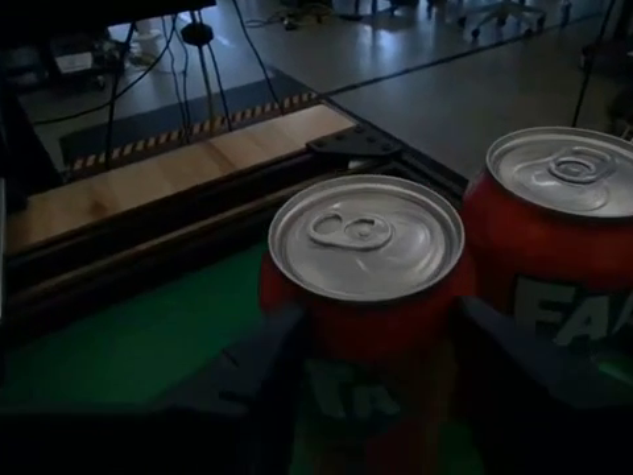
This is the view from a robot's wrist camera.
Query: Find the depth of the red soda can @ <367, 285>. Tell me briefly.
Result: The red soda can @ <367, 285> sits about 10.2 cm away.
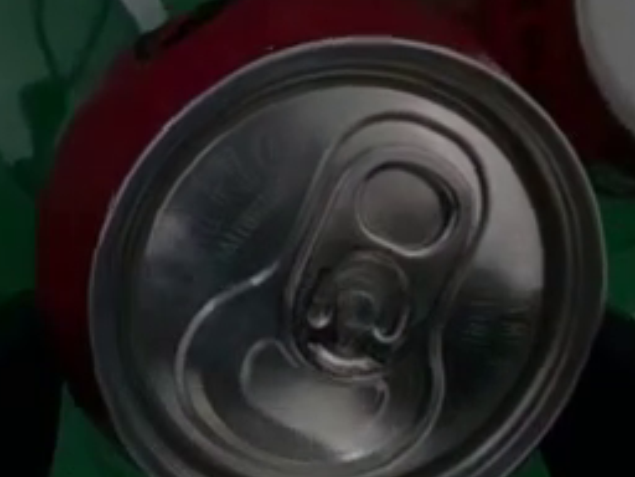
Query: Find the depth of the point at <288, 108>. Tell me briefly.
Result: The point at <288, 108> sits about 7.9 cm away.
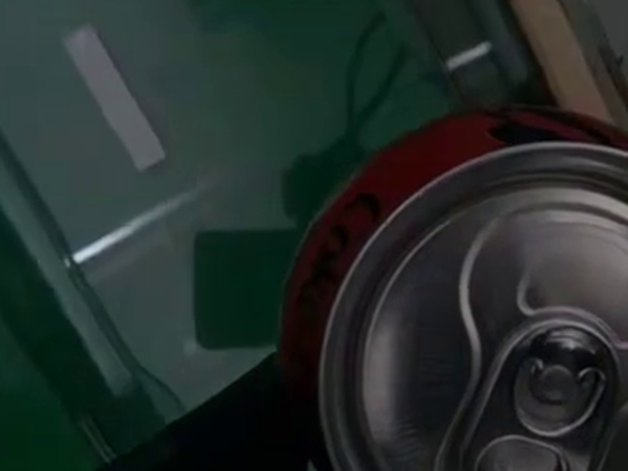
Query: Find the depth of the red can @ <549, 374>. Tell me briefly.
Result: The red can @ <549, 374> sits about 7.2 cm away.
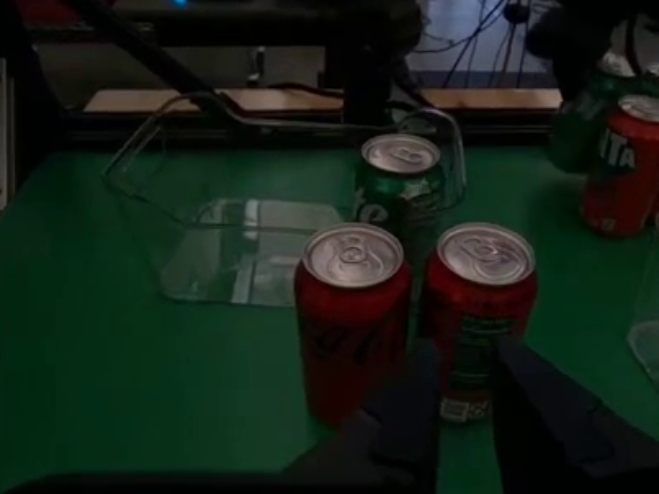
Query: Find the depth of the green can @ <592, 118>. Tell me briefly.
Result: The green can @ <592, 118> sits about 47.0 cm away.
